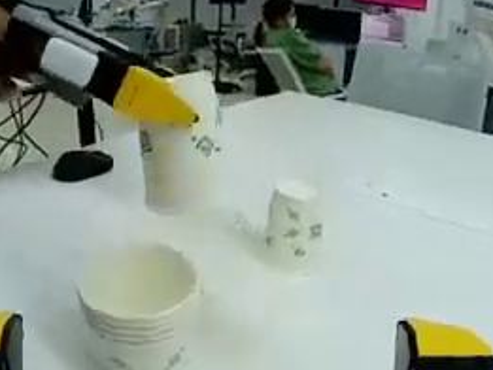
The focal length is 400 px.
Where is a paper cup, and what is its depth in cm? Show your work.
Location: (180, 159)
Opposite edges: (142, 144), (220, 140)
Size in pixels = √((220 - 142)² + (144 - 140)²) = 78 px
Actual size ≈ 5.1 cm
Depth = focal length · actual size / size in pixels = 400 · 5.1 / 78 = 26.2 cm
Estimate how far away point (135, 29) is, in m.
5.153
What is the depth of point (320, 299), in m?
0.350
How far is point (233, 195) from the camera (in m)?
0.565
